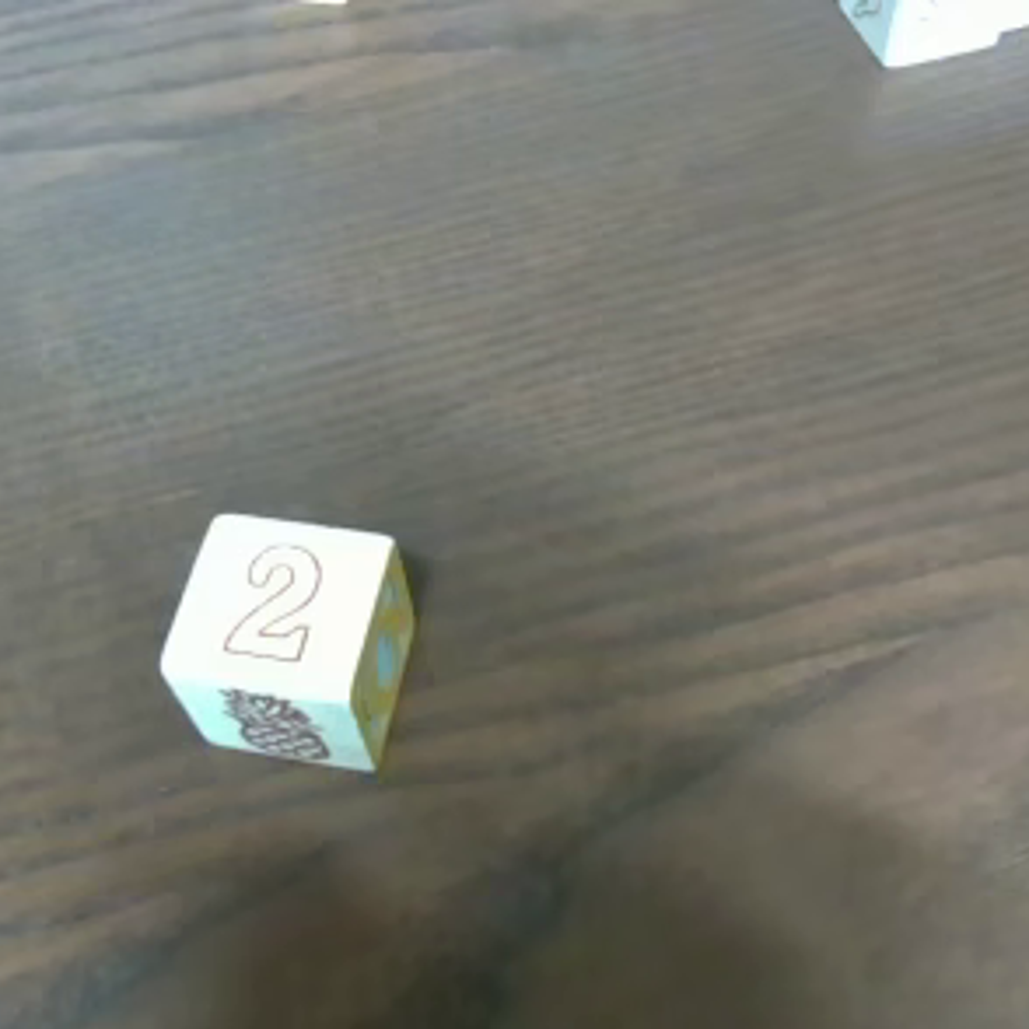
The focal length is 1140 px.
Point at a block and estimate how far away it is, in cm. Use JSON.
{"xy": [292, 628], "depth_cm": 17.3}
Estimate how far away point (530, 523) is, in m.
0.215
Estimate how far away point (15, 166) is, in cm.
27.1
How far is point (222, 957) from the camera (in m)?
0.180
